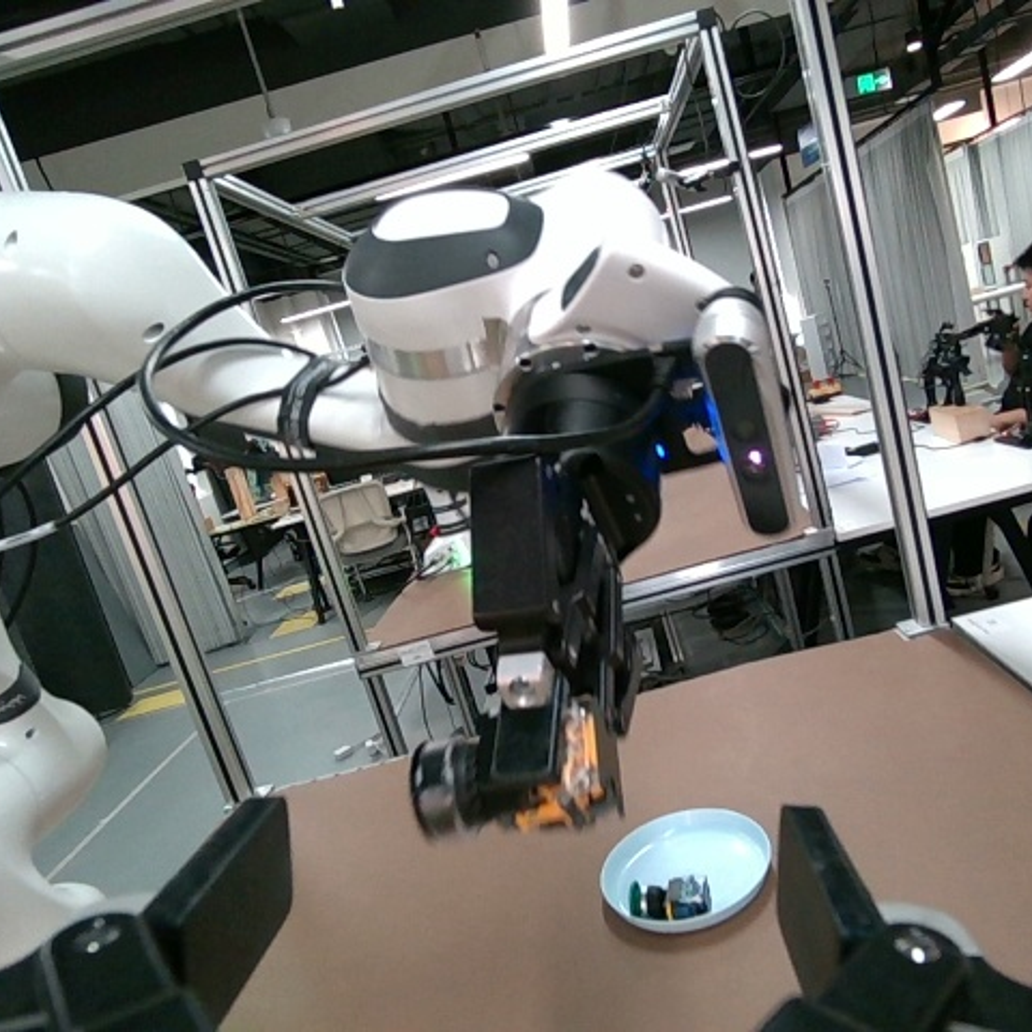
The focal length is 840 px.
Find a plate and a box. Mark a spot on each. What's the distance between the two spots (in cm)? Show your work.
Plate: pixel (717, 848), depth: about 89.2 cm
Box: pixel (962, 424), depth: about 262.8 cm
Difference in the image plane: about 122.0 cm
Depth difference = 262.8 - 89.2 = 173.6 cm
Straight-line distance = sqrt(difference in the image plane^2 + depth difference^2) = sqrt(122.0^2 + 173.6^2) = 212.2 cm
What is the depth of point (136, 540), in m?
1.295
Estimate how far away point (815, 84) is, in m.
1.182
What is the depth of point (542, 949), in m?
0.838
